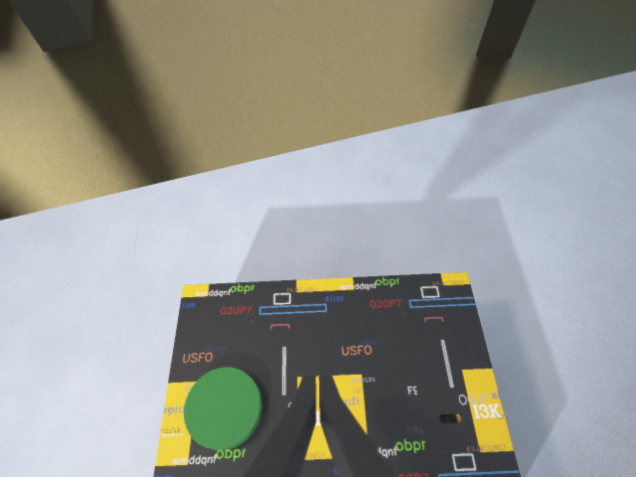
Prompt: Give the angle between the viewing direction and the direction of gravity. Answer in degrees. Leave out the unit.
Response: 31

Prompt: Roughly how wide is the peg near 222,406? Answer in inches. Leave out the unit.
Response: 1.5

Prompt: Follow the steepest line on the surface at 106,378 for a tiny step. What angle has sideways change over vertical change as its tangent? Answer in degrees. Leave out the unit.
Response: 90

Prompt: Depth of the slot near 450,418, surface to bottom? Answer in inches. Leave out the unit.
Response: 0.3

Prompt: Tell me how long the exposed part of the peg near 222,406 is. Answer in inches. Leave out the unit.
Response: 0.3

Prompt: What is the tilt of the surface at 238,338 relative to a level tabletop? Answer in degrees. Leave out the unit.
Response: 0

